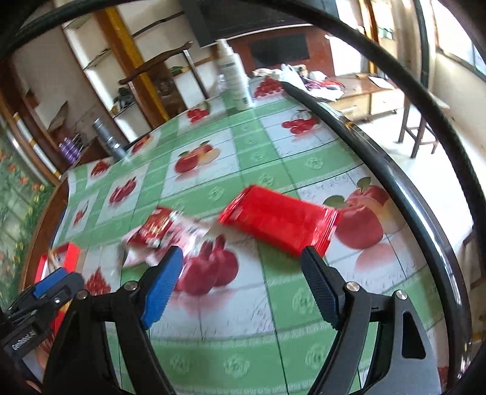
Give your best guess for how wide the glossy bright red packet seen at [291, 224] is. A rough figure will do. It measures about 5 cm.
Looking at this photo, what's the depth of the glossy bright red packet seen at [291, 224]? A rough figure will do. It's about 17 cm away.
